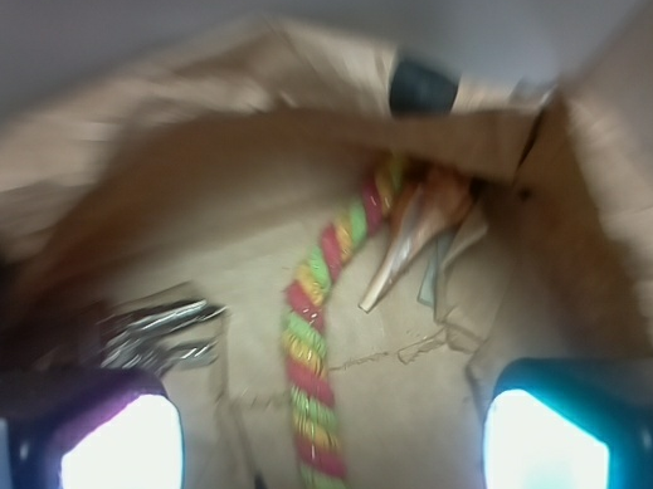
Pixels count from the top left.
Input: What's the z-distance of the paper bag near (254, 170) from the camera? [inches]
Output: 7.1 inches
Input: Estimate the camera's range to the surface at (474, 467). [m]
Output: 0.175 meters
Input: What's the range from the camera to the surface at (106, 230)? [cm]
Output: 16.9 centimeters
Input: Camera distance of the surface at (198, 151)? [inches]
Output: 6.2 inches
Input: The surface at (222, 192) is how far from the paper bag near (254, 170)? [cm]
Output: 1.8 centimeters
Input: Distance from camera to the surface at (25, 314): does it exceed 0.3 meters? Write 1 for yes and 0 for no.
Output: 0
